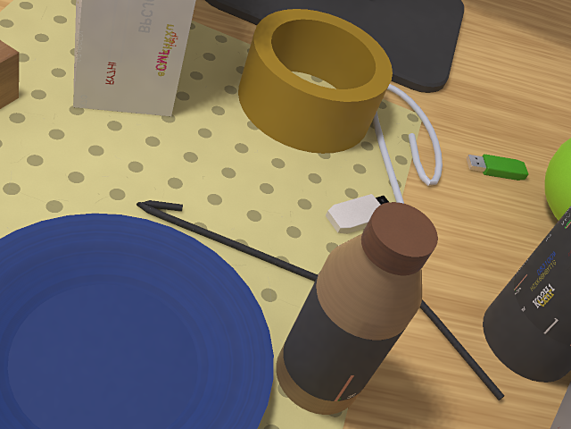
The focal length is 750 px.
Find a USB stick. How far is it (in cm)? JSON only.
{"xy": [498, 166], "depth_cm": 56.0}
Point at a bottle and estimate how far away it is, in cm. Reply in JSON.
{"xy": [357, 310], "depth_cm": 32.9}
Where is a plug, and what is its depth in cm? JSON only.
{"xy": [353, 213], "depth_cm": 48.6}
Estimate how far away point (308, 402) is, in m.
0.386
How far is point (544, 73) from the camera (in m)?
0.682
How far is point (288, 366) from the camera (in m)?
0.384
